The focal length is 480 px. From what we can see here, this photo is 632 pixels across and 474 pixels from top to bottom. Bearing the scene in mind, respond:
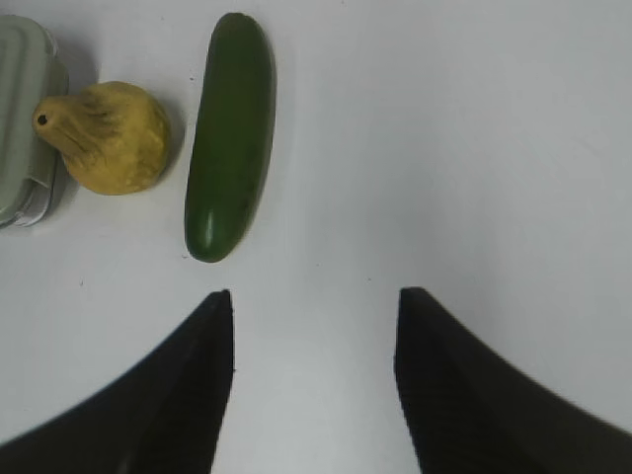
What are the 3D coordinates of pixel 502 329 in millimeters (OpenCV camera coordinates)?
(118, 71, 313)

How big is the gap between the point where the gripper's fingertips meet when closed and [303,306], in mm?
204

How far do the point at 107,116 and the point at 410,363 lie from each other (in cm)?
25.4

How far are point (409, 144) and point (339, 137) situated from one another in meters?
0.051

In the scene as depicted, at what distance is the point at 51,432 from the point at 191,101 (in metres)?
0.326

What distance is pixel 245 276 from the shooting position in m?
0.329

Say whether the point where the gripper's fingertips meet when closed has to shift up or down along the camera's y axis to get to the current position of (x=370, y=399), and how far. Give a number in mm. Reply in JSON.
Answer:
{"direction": "down", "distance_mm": 88}

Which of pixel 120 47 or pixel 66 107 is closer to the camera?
pixel 66 107

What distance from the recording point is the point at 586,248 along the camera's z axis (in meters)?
0.323

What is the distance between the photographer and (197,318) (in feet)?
0.329

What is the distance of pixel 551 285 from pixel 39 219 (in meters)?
0.345

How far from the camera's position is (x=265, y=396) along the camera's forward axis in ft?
1.013

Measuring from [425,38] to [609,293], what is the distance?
221 millimetres

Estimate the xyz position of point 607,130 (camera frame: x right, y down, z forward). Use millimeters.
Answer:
(204, -62, 344)

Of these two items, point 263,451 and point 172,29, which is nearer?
point 263,451

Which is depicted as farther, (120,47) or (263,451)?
(120,47)

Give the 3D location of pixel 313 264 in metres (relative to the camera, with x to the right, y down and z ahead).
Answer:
(-0.003, 0.031, 0.329)

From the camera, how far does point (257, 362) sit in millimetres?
314

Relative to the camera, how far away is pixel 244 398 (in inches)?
12.18

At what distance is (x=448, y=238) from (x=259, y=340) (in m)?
0.144

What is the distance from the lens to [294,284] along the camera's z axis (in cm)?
32.6

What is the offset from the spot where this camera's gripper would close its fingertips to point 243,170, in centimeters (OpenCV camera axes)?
(-4.7, -5.7, 19.2)

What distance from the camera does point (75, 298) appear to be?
1.079 ft

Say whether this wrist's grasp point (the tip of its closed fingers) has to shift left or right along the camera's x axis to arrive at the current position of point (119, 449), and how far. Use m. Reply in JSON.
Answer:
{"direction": "left", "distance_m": 0.023}

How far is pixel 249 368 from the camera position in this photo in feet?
1.029
